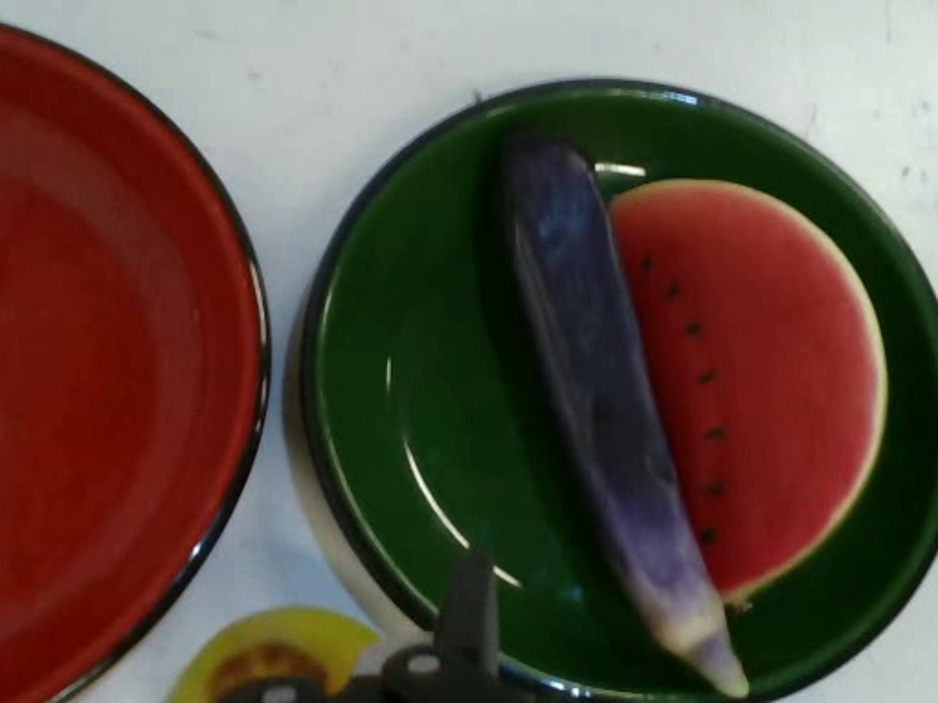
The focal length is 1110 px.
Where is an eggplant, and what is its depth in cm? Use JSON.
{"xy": [558, 235], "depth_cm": 36.5}
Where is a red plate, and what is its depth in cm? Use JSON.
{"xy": [105, 322], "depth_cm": 36.5}
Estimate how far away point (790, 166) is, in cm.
40.6
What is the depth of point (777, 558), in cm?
35.0
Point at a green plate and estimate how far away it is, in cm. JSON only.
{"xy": [432, 435], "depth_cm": 37.2}
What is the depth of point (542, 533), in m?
0.367
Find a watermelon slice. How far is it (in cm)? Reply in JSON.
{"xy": [759, 325], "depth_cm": 36.6}
